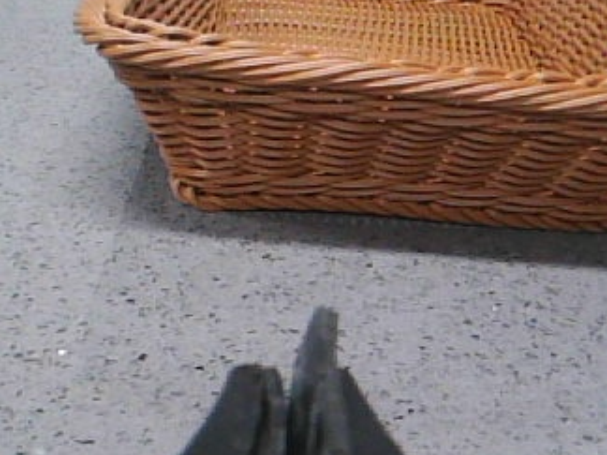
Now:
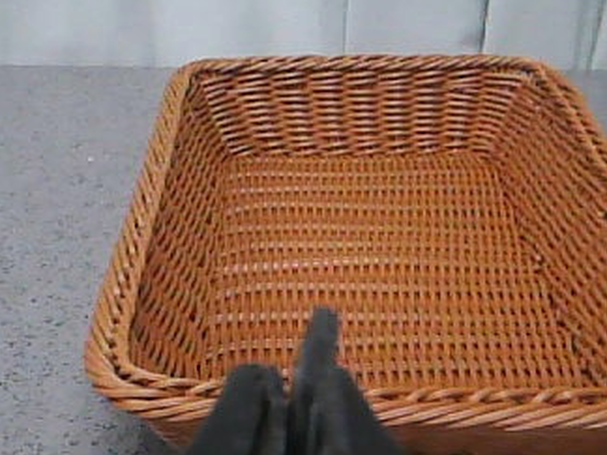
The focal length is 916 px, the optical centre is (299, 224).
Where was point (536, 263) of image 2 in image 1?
hidden
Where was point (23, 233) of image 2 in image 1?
[4, 24]
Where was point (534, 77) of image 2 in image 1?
out of view
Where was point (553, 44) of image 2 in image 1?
out of view
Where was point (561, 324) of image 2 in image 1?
hidden
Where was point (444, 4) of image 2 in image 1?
out of view
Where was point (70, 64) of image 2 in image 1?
out of view
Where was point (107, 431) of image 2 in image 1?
[86, 162]
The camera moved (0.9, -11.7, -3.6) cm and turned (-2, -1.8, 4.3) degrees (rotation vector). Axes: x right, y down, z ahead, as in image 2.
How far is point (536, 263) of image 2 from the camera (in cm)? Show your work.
Match in image 1: hidden, so can't triangulate
Estimated depth ~ 48.2 cm
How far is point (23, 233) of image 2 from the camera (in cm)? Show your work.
Match in image 1: (4, 24)
Lens distortion: small
Without the rotation = (4, 24) rotated by (2, 1.8, -4.3) degrees = (18, 14)
Shift in y = 14 - 233 = -219 px
Pixels from centre = 14 - 224 = -210 px
Depth = (focal length * move down - pixels from centre * move ahead) / shift = (916 * (-11.7) - (-210) * (-3.6)) / (-219) = (-10717.2 - 756) / (-219) = -11473.2 / (-219) = 52.4 cm
